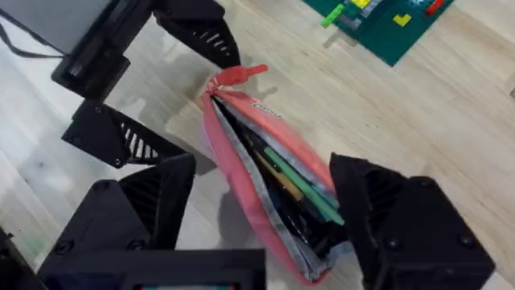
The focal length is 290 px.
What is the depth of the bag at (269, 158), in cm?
28.9
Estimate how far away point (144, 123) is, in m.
0.39
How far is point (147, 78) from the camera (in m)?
0.40
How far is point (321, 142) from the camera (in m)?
0.36
